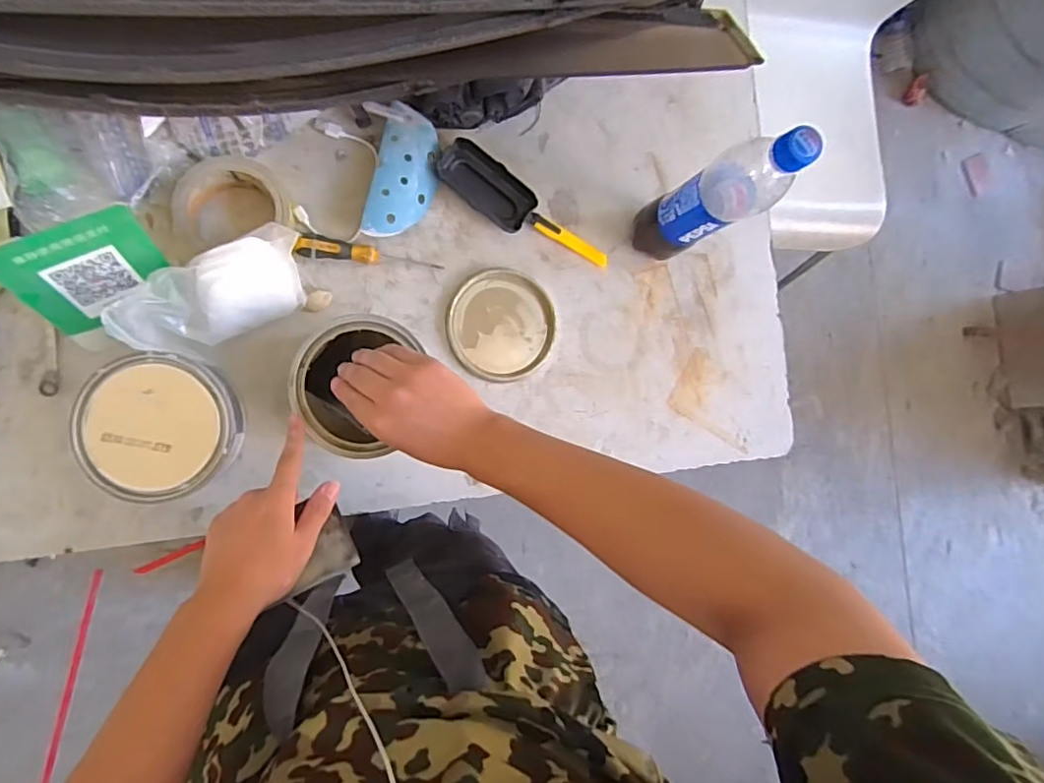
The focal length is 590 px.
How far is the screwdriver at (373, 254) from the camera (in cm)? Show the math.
Edges: (292, 250), (444, 267)
Physical span across the line of sight ≈ 15.9 cm
Span in the image = √((444 − 292)² + (267 − 250)²) = 153 px
Distance from the camera = focal length × physical span / span in the image = 590 × 15.9 / 153 = 61.3 cm
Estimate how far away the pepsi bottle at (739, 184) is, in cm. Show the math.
Edges: (632, 238), (823, 142)
Physical span across the line of sight ≈ 20.2 cm
Span in the image = √((823 − 632)² + (238 − 142)²) = 214 px
Distance from the camera = focal length × physical span / span in the image = 590 × 20.2 / 214 = 55.7 cm
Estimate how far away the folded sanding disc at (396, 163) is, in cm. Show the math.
Edges: (406, 105), (377, 237)
Physical span across the line of sight ≈ 14.3 cm
Span in the image = √((406 − 377)² + (237 − 105)²) = 135 px
Distance from the camera = focal length × physical span / span in the image = 590 × 14.3 / 135 = 62.5 cm
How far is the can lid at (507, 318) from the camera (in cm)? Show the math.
Edges: (501, 267), (501, 383)
Physical span across the line of sight ≈ 12.6 cm
Span in the image = 383 − 267 = 116 px
Distance from the camera = focal length × physical span / span in the image = 590 × 12.6 / 116 = 64.1 cm
